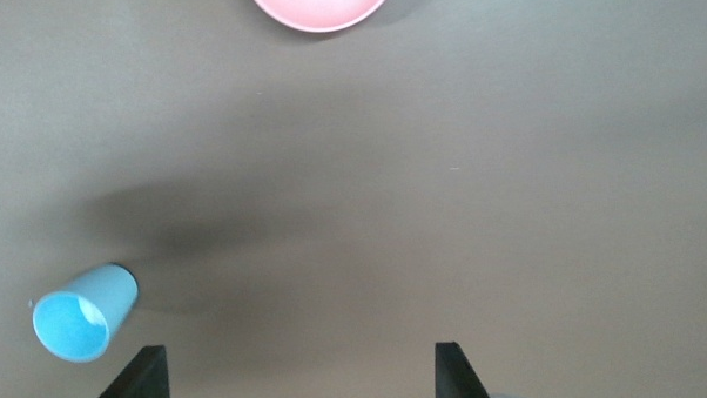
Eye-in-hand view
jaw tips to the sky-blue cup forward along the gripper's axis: 30.8 centimetres
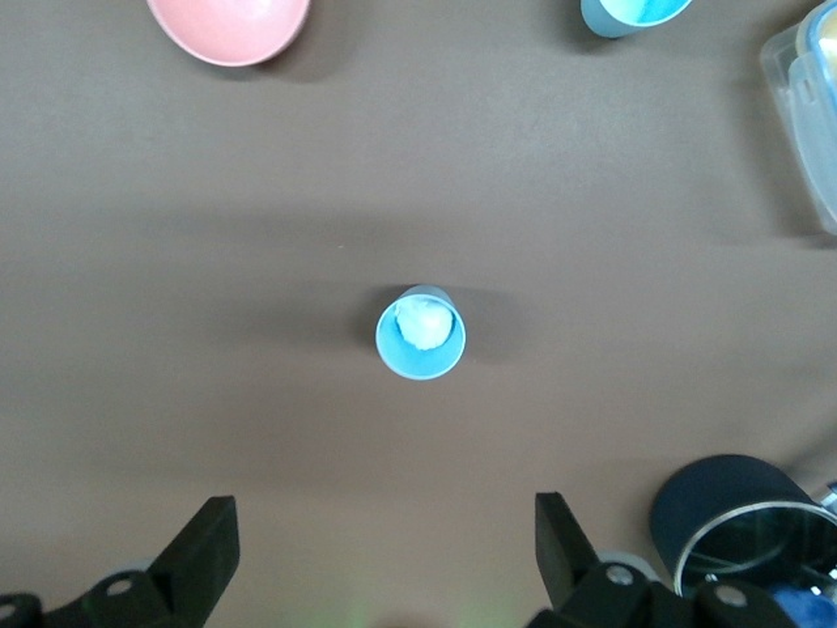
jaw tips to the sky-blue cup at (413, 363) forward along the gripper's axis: 31.4 centimetres
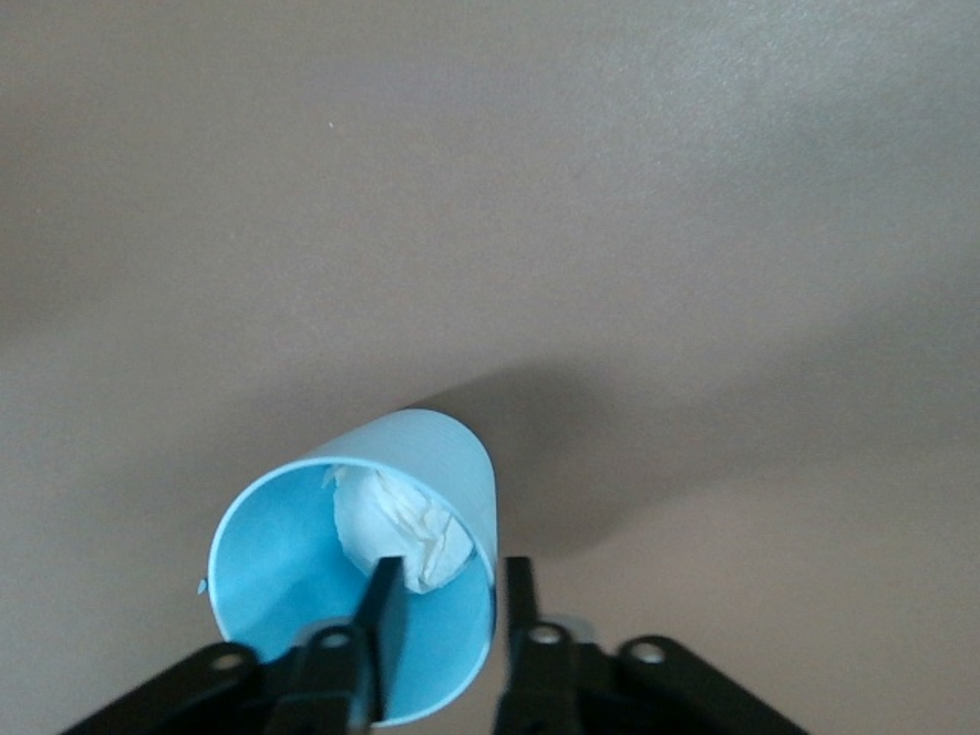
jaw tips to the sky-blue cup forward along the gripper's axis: 1.2 centimetres
